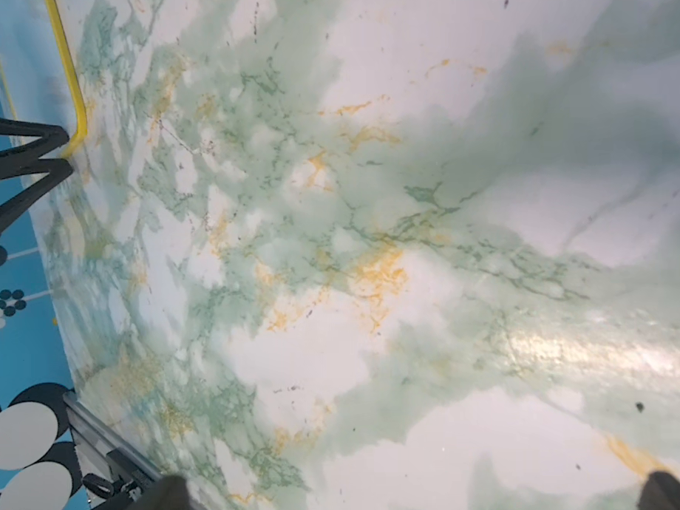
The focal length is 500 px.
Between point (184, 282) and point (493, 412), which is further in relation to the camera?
point (184, 282)

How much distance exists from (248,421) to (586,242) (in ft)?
0.70

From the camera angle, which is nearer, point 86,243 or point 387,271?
point 387,271

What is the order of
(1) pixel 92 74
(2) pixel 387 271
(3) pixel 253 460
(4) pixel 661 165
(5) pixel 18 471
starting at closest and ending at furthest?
1. (4) pixel 661 165
2. (2) pixel 387 271
3. (3) pixel 253 460
4. (1) pixel 92 74
5. (5) pixel 18 471

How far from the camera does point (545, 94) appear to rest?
0.384 feet

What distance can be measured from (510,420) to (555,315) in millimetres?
38

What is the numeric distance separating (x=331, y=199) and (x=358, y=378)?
0.07 meters

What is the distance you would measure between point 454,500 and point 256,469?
0.14 metres

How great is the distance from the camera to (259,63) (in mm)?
201

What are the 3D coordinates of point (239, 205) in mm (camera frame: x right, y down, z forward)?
(-45, -23, 238)

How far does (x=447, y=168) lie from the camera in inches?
5.70

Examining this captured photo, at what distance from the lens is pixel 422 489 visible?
189mm

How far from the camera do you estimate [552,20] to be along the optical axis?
0.11 m

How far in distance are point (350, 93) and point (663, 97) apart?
0.10 metres

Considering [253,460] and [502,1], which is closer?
[502,1]

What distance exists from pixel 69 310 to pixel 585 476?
0.50 metres

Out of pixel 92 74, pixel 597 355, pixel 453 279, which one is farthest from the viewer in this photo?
pixel 92 74

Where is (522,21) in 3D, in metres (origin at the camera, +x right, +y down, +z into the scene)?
(0.046, -0.055, 0.117)

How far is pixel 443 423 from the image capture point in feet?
0.57

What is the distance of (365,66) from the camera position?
159 millimetres

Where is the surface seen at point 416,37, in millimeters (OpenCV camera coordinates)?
(24, -61, 142)

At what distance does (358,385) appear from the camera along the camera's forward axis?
7.99 inches

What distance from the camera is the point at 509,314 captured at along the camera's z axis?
0.14 metres
